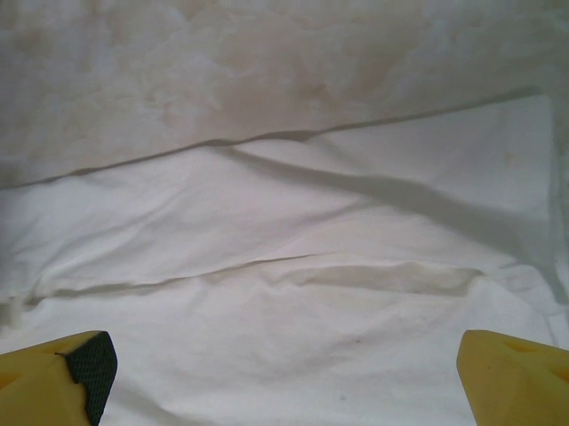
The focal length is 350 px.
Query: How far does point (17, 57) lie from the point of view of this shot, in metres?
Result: 0.384
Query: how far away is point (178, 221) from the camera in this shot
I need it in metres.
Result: 0.280
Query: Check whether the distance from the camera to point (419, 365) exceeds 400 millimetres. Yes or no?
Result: no
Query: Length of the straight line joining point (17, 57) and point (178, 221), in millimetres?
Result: 297
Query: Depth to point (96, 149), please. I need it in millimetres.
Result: 323
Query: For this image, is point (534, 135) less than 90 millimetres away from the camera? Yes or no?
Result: no
